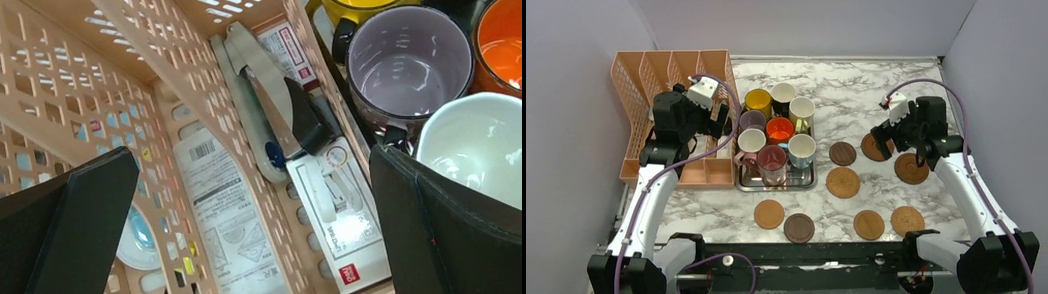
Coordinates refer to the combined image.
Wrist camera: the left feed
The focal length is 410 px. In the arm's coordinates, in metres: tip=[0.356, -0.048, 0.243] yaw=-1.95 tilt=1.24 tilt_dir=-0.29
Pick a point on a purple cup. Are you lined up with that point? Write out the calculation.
Purple cup: pixel (407, 63)
Going straight down, the gripper lands at: (316, 208)
Error right in the image ≈ 0.085 m
Error up in the image ≈ 0.125 m
Image right, in the arm's axes = (cos(yaw), sin(yaw)) = (cos(-1.95), sin(-1.95)) = (-0.370, -0.929)
Image up, in the arm's axes = (-sin(yaw), cos(yaw)) = (0.929, -0.370)
Move = error right · image right + error up · image up = 0.085 · (-0.370, -0.929) + 0.125 · (0.929, -0.370) = (0.085, -0.125) m
New position = tip + move = (0.356, -0.048) + (0.085, -0.125) = (0.441, -0.173) m
Length of the move = √(0.085² + (-0.125)²) = 0.151 m
Lined up (within 0.02 m)? 0.151 ≥ 0.02, so no
